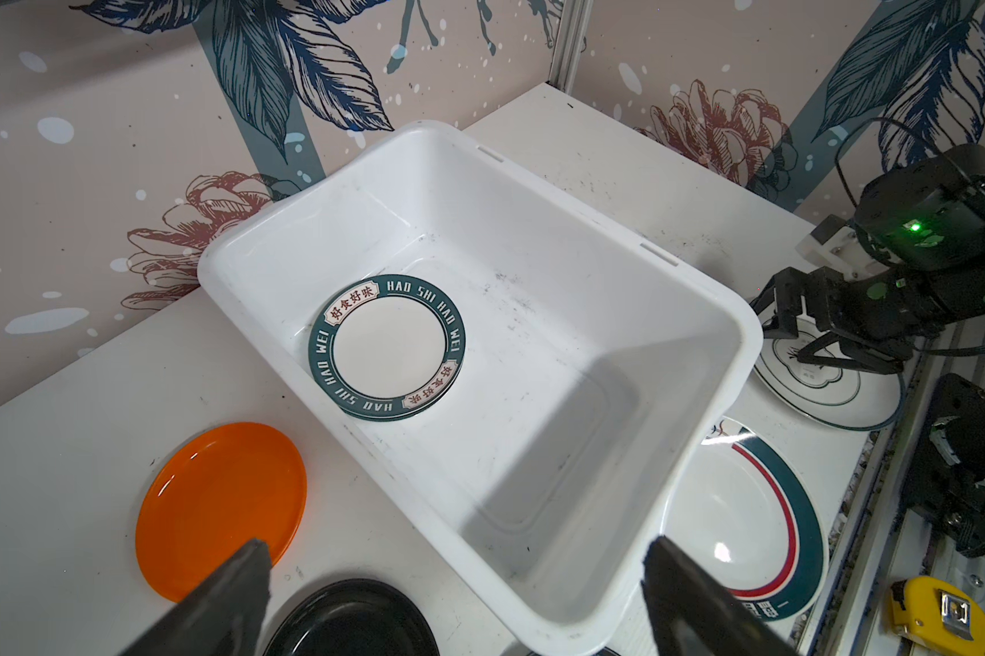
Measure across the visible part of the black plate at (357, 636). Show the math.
True size ≈ 12.8 cm
Edge pixels: (276, 632), (431, 632)
Size in pixels = 431 − 276 = 155 px
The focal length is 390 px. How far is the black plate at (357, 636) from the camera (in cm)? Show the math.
Depth = focal length × true size ÷ size in pixels = 390 × 12.8 ÷ 155 = 32.2 cm
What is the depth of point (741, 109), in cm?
64.3
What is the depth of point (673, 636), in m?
0.083
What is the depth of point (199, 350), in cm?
46.7
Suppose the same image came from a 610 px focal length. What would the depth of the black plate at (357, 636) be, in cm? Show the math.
Depth = focal length × true size ÷ size in pixels = 610 × 12.8 ÷ 155 = 50.4 cm
